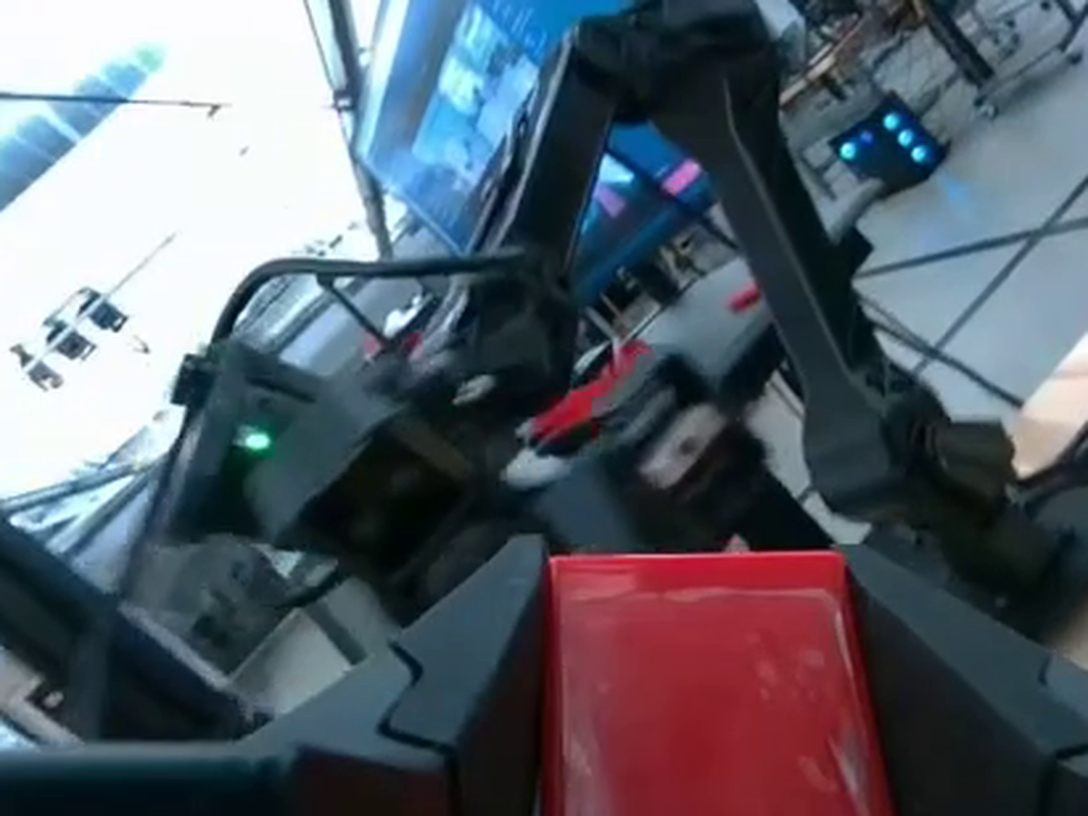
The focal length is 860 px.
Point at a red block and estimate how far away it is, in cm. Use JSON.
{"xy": [714, 788], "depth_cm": 8.3}
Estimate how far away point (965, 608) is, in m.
0.09
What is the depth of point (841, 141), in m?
4.89
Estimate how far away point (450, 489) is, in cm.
27.3
